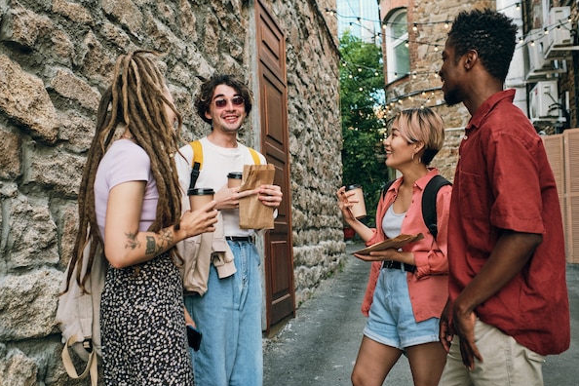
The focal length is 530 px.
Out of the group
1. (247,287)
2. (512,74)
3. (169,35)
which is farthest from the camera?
(512,74)

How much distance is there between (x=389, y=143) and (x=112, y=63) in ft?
4.99

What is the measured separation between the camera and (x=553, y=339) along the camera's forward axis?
1.51 meters

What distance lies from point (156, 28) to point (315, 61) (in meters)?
5.54

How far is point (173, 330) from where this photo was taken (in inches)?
66.9

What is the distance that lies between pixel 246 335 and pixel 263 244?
7.90 feet

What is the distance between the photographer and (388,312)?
8.06 feet

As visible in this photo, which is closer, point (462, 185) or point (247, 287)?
point (462, 185)

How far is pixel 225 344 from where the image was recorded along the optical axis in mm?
2469

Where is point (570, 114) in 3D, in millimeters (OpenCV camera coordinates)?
(5413, -1510, 10207)

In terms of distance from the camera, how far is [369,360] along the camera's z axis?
2447mm

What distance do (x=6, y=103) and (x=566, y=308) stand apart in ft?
6.80

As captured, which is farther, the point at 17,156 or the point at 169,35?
the point at 169,35

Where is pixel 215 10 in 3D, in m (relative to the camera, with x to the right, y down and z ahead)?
(-0.60, -1.50, 4.33)

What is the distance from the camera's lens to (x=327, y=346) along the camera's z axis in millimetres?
4943

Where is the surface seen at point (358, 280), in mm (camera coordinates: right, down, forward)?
(1204, 1529, 9260)

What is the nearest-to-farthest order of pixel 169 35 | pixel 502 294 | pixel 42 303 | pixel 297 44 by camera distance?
pixel 502 294 < pixel 42 303 < pixel 169 35 < pixel 297 44

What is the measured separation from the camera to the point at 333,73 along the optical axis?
1054 cm

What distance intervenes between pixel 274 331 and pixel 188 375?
3.65 metres

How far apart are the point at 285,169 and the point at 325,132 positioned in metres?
3.58

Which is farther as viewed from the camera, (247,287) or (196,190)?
(247,287)

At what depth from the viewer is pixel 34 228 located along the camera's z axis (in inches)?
84.7

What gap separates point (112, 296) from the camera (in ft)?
5.56
